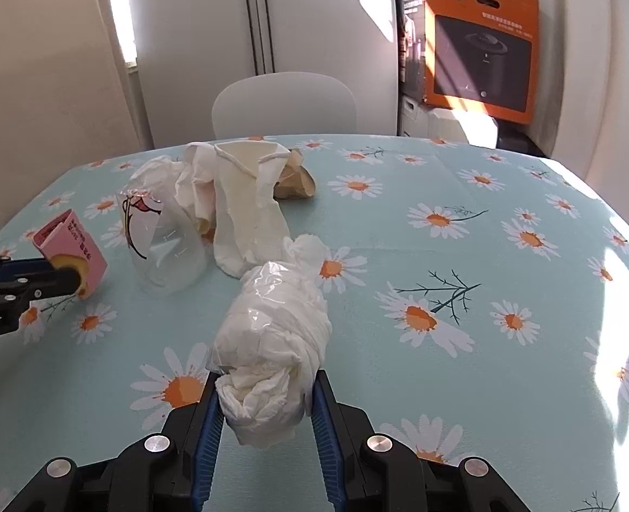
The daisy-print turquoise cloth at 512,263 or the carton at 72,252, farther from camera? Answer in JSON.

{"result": "daisy-print turquoise cloth"}

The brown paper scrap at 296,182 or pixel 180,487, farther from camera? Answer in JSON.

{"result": "brown paper scrap at 296,182"}

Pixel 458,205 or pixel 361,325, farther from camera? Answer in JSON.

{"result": "pixel 458,205"}

